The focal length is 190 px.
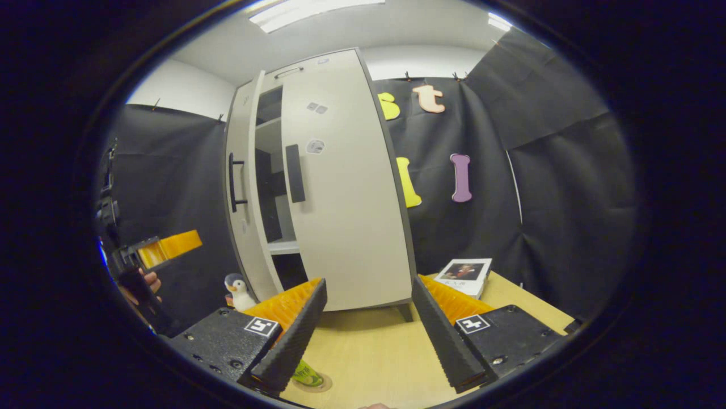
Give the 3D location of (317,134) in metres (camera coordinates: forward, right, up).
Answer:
(0.366, -0.105, 0.189)

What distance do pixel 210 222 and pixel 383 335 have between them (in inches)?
31.47

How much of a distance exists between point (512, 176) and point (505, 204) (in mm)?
189

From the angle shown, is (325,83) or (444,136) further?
(444,136)

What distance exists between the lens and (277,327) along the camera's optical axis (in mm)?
59

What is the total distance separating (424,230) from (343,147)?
2.235 ft

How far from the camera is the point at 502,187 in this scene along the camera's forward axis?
0.792 metres

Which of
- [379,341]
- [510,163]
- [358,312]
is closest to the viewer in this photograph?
[379,341]

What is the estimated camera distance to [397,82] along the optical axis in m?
0.843

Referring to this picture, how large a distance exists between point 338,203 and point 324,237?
86 mm

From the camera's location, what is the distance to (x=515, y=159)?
639 millimetres

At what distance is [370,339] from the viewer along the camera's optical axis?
365 millimetres

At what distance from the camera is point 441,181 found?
86.6cm

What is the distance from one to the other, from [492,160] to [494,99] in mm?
404

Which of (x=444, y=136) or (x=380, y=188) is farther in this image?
(x=444, y=136)

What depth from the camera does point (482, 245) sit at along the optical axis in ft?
2.821

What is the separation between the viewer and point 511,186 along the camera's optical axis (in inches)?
28.78

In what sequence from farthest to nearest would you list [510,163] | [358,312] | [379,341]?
[510,163] → [358,312] → [379,341]

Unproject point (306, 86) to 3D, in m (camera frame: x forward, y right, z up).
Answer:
(0.367, -0.157, 0.378)

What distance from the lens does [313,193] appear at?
1.202ft

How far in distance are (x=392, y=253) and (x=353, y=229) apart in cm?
9.9

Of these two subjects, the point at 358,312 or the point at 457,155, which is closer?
the point at 358,312

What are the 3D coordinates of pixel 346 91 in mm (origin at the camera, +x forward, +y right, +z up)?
(361, -45, 332)
